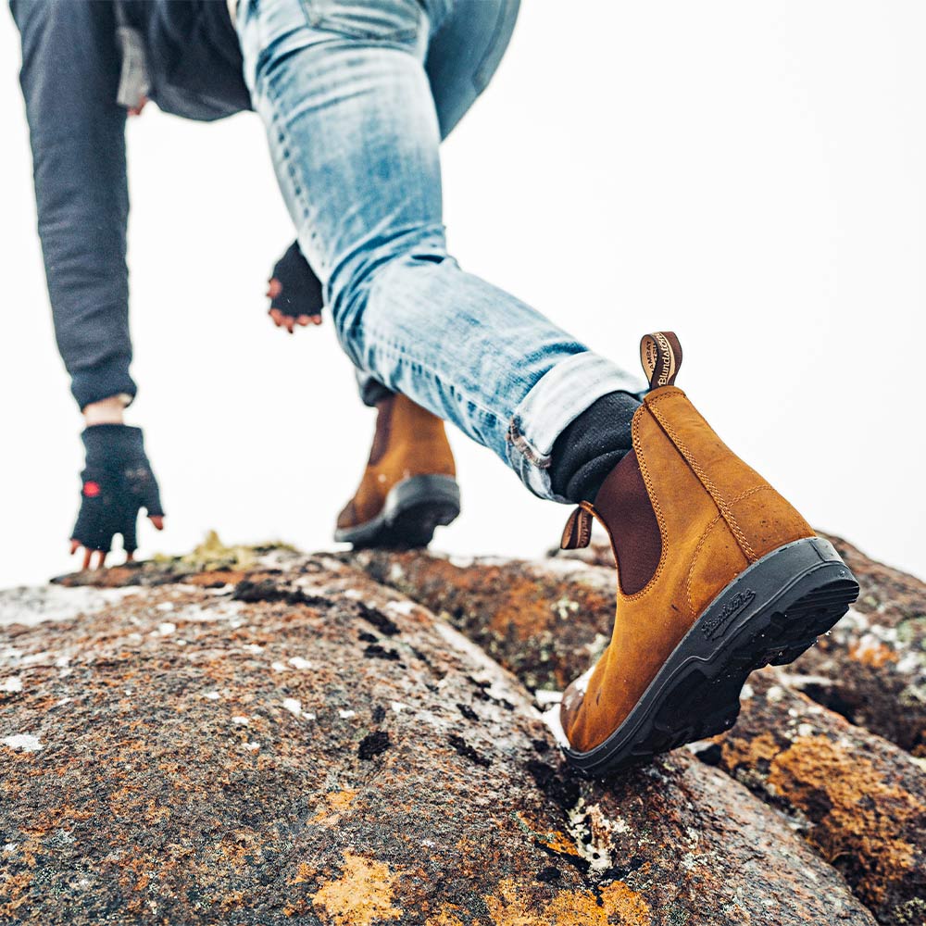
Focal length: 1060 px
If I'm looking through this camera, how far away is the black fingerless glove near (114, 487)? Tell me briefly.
Roughly 1175 mm from the viewpoint.
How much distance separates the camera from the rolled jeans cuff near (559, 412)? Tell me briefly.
Somewhere near 776 mm.
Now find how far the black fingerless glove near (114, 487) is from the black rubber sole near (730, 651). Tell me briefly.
Best guess: 734 mm.
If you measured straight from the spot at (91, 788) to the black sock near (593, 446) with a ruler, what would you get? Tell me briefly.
Best guess: 427 mm.
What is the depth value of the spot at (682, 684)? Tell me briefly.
Roughly 750 mm from the viewpoint.
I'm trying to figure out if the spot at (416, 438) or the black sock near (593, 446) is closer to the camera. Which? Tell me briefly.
The black sock near (593, 446) is nearer.
